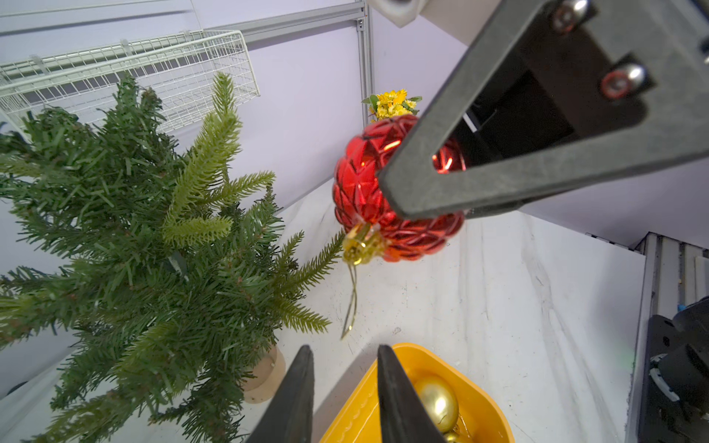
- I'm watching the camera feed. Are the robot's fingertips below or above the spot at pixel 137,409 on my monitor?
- above
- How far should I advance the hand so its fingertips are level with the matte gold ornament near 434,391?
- around 12.3 cm
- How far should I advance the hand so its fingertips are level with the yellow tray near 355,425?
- around 10.7 cm
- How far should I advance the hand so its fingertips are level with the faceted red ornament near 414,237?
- around 1.8 cm
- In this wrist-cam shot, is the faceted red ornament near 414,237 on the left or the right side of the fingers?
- right
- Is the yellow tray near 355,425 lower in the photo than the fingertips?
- yes
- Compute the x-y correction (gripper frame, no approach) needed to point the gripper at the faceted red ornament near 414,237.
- 2.4 cm right / 4.0 cm up
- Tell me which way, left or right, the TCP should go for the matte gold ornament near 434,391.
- right
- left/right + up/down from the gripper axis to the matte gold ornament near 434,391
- 10.6 cm right / 23.3 cm down
